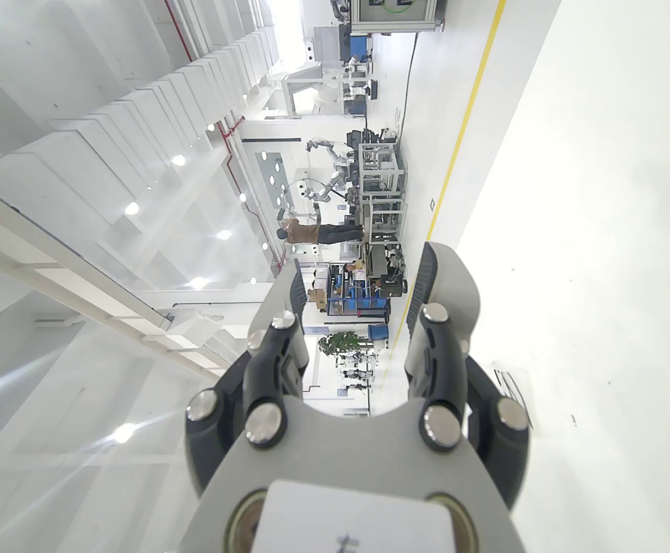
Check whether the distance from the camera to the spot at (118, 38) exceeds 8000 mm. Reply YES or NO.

NO

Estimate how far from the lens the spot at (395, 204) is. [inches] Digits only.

173.4

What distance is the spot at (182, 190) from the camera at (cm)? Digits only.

416.7

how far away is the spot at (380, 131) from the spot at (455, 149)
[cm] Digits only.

402.7

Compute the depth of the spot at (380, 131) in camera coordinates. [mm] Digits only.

5573

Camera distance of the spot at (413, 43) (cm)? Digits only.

327.2

